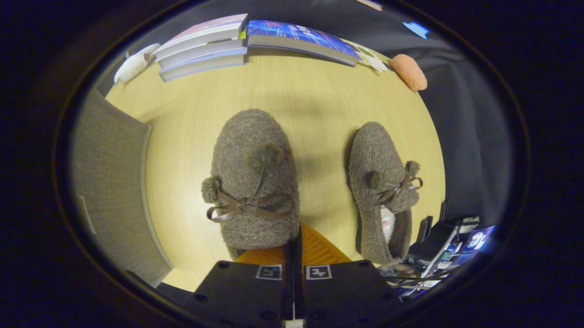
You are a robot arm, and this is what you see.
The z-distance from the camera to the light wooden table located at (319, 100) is 213 mm.
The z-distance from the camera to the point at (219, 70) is 173 mm.
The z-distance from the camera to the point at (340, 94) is 229 mm.
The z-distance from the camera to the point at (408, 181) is 134 mm.
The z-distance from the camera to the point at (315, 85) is 217 mm.
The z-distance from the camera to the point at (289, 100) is 199 mm.
